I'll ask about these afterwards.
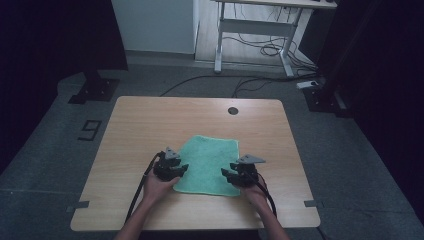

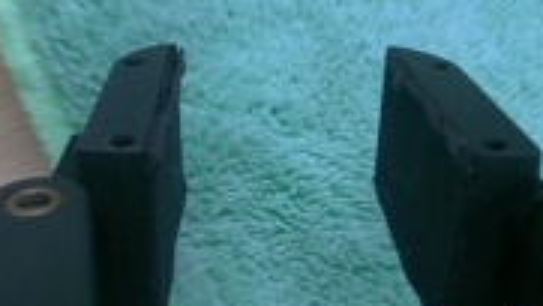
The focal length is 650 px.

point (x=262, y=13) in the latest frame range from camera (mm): 137
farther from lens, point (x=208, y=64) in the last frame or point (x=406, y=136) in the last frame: point (x=208, y=64) in the last frame
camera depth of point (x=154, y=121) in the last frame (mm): 83
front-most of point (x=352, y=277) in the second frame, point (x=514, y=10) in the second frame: point (x=352, y=277) in the second frame
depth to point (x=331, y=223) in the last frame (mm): 114
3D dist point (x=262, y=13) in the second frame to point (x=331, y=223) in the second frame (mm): 49
